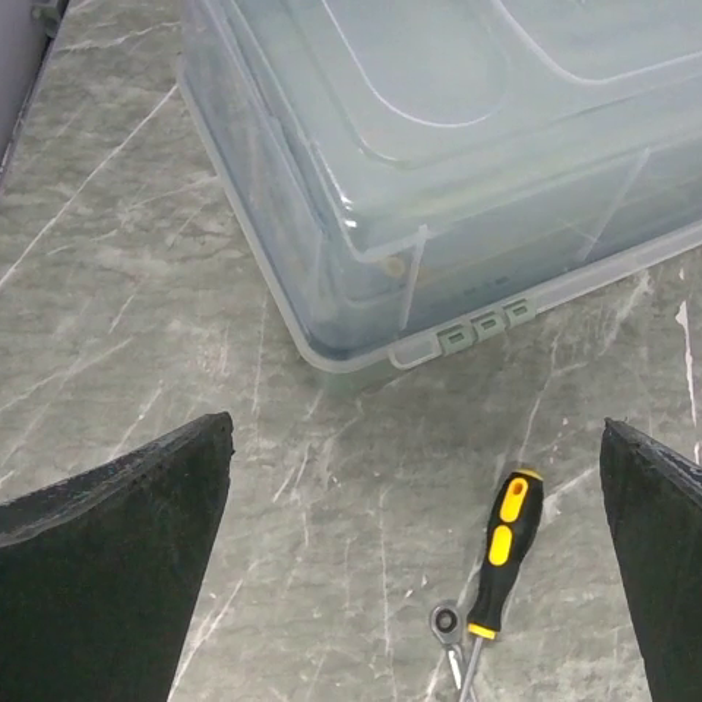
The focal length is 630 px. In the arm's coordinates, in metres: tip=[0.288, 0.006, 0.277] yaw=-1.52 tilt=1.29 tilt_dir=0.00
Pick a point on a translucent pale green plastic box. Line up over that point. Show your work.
Translucent pale green plastic box: at (524, 132)
Where the gripper would land: (346, 544)
Error right in the image ≈ 0.048 m
Error up in the image ≈ 0.139 m
Image right, in the arm's axes = (cos(yaw), sin(yaw)) = (cos(-1.52), sin(-1.52)) = (0.051, -0.999)
Image up, in the arm's axes = (-sin(yaw), cos(yaw)) = (0.999, 0.051)
Move = error right · image right + error up · image up = 0.048 · (0.051, -0.999) + 0.139 · (0.999, 0.051) = (0.141, -0.041) m
New position = tip + move = (0.288, 0.006) + (0.141, -0.041) = (0.429, -0.035) m
Length of the move = √(0.141² + (-0.041)²) = 0.147 m
Lined up to begin with (within 0.02 m)? 0.147 ≥ 0.02, so no
